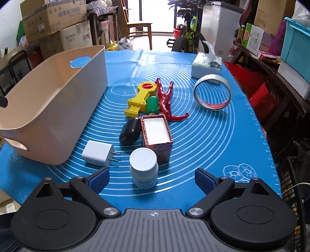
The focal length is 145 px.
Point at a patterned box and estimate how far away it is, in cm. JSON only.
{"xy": [156, 135], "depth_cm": 19.3}
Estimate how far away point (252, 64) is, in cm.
89.6
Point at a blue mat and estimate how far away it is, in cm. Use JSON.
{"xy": [203, 139], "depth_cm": 25.9}
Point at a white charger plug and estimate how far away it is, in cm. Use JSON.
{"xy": [97, 156], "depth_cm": 21.0}
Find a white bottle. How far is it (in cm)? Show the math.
Pixel: (144, 167)
Opposite edges: (129, 169), (158, 167)
Apparent size = sqrt((158 - 129)^2 + (169 - 167)^2) = 29 px
True size ≈ 3.4 cm
Depth = focal length * true size / apparent size = 145 * 3.4 / 29 = 17.0 cm
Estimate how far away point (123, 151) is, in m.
0.242
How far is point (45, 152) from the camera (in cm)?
17.8
